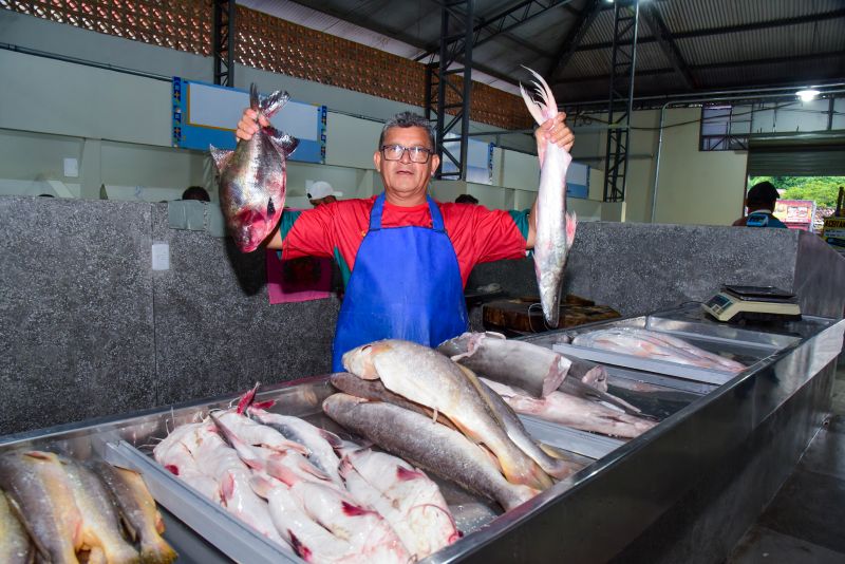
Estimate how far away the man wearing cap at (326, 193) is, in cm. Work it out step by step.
Endpoints: (306, 193), (342, 193)
True size ≈ 38.7 cm
Apparent size = 342 − 306 = 36 px
Focal length ≈ 590 px
Depth = focal length × true size / apparent size = 590 × 38.7 / 36 = 634.2 cm
